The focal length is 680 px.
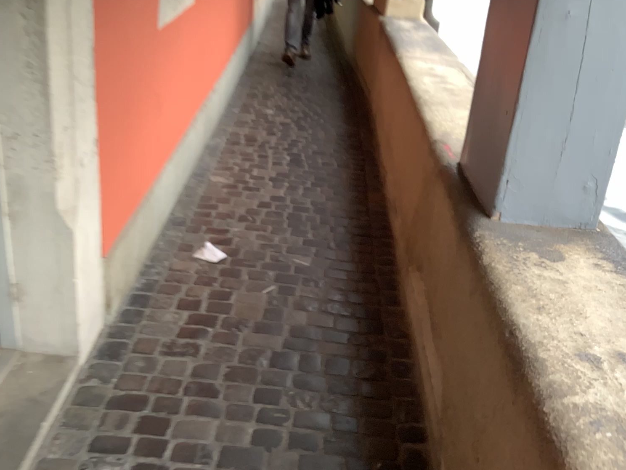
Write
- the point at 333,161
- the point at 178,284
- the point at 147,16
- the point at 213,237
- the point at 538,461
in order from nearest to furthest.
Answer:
the point at 538,461 → the point at 147,16 → the point at 178,284 → the point at 213,237 → the point at 333,161

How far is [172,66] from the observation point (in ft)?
9.71

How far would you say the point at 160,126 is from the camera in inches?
110

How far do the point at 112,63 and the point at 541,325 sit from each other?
146 cm

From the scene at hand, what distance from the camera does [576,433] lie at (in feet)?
3.55

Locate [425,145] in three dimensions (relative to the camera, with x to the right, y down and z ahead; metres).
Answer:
(0.46, -0.37, 2.77)

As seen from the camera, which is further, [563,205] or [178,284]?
[178,284]

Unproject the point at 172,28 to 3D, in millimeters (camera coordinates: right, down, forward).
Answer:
(-592, -869, 2887)

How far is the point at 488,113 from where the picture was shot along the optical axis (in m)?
1.96

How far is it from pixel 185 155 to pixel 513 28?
209 centimetres

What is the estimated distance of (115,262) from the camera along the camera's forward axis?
90.3 inches

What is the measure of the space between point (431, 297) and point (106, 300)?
42.6 inches

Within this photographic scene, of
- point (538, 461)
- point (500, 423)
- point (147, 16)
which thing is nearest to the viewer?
point (538, 461)

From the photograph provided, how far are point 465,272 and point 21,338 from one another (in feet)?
4.40

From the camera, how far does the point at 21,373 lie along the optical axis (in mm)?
1993

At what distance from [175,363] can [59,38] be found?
1.03 m

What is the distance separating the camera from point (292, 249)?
3060 mm

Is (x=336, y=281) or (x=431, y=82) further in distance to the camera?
(x=431, y=82)

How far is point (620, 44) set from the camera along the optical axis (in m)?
1.66

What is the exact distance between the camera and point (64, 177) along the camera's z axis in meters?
1.89

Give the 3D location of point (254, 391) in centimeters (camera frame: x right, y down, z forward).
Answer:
(-18, 48, 209)

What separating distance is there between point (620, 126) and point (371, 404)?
108 centimetres

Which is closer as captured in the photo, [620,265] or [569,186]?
[620,265]
